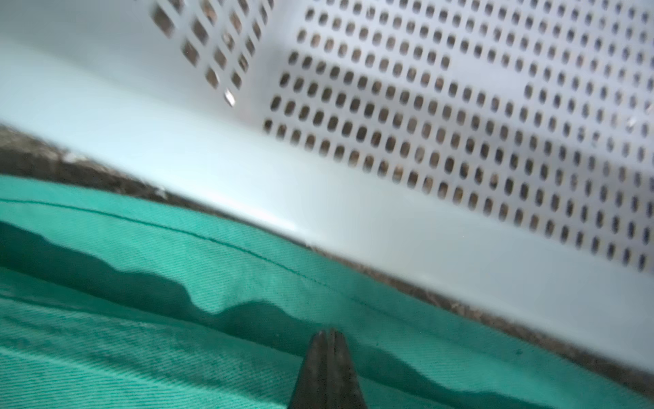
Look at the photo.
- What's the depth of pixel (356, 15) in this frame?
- About 0.152 m from the camera.
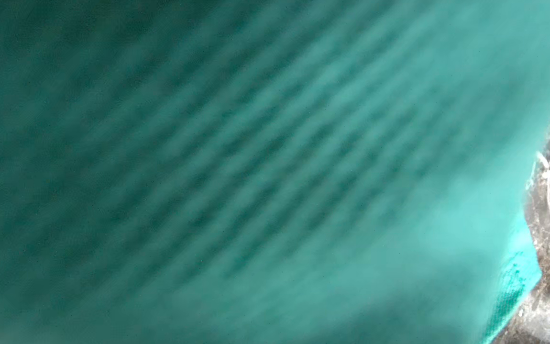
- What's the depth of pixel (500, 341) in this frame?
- About 0.301 m from the camera.
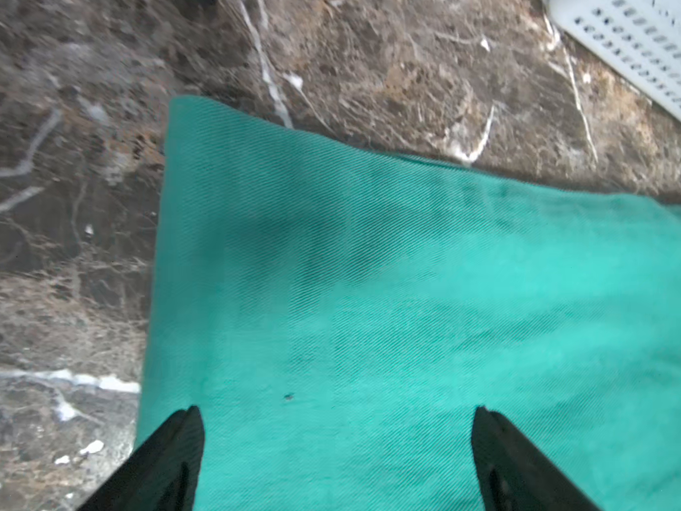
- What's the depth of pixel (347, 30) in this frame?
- About 0.195 m from the camera.
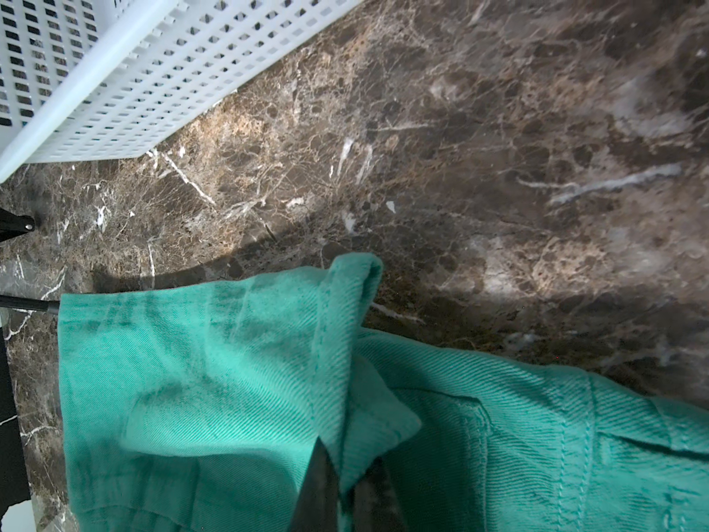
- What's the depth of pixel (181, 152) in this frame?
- About 0.276 m from the camera.
